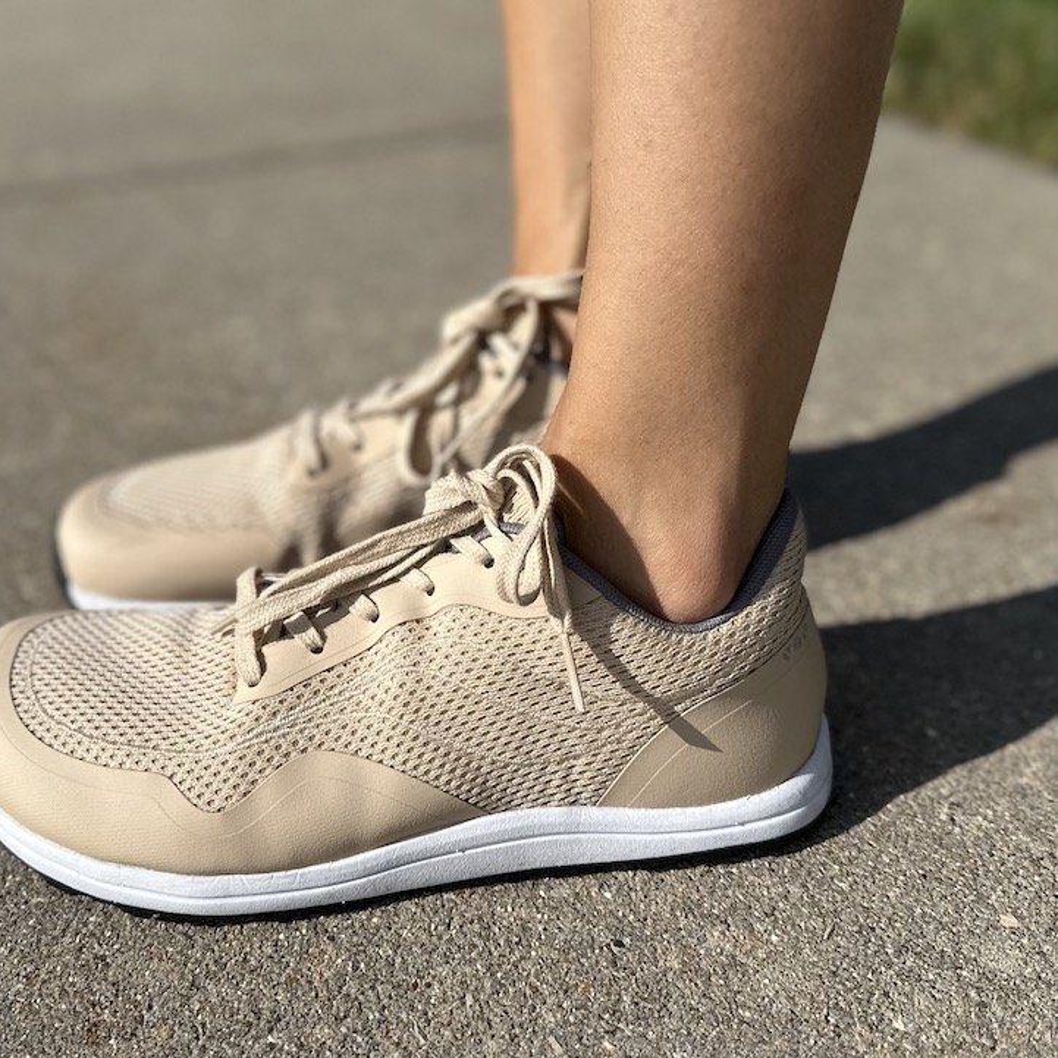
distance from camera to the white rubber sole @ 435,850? around 61.0 cm
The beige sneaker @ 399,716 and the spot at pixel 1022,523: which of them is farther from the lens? the spot at pixel 1022,523
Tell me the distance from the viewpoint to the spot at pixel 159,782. around 60.2 cm
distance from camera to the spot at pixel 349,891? around 60.8 cm
